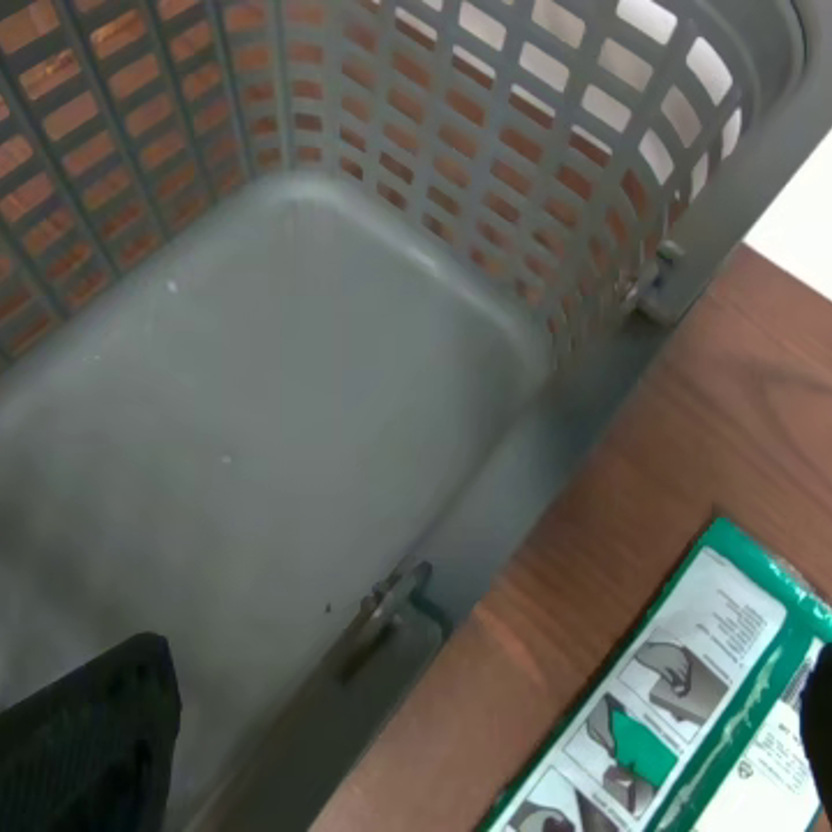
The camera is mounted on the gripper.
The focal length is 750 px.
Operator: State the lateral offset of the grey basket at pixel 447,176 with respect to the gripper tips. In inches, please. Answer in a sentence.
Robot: The left/right gap between the gripper fingers and the grey basket at pixel 447,176 measures 1.1 in left.
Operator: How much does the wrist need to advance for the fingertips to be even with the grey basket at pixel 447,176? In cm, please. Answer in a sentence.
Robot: Measured along the approach axis, the fingertips are short of the grey basket at pixel 447,176 by 38.2 cm.
